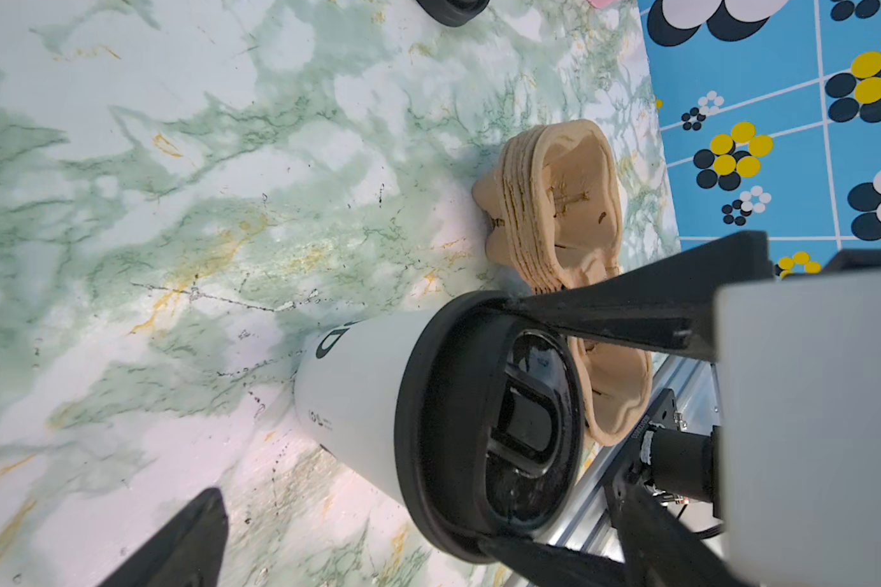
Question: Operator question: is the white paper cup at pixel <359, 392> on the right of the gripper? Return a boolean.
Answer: False

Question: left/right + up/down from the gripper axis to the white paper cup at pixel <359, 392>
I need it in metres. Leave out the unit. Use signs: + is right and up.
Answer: (-0.021, -0.027)

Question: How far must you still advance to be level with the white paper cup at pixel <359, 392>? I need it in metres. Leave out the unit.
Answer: 0.066

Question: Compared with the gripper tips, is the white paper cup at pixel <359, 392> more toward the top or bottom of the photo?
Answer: Top

